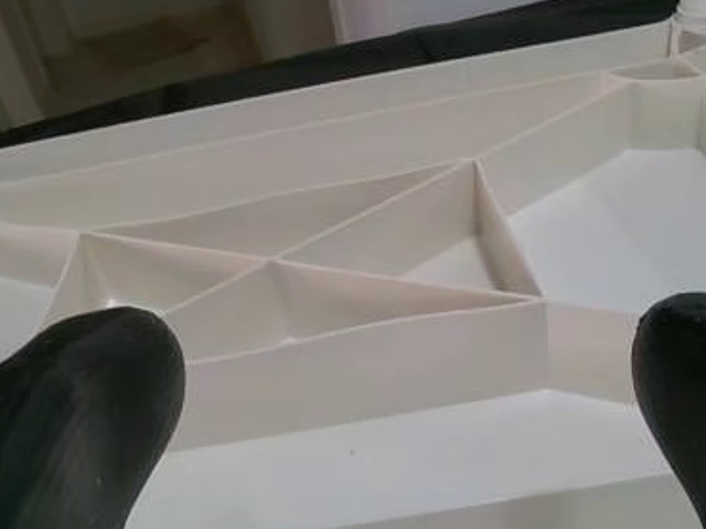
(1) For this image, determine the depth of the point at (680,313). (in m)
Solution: 0.091 m
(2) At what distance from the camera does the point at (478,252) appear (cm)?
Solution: 28.9 cm
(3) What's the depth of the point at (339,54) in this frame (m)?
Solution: 0.542 m
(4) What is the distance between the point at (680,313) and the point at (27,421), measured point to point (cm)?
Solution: 7.2 cm
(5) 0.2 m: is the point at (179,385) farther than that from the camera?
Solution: no
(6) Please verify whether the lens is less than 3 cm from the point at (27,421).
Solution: no
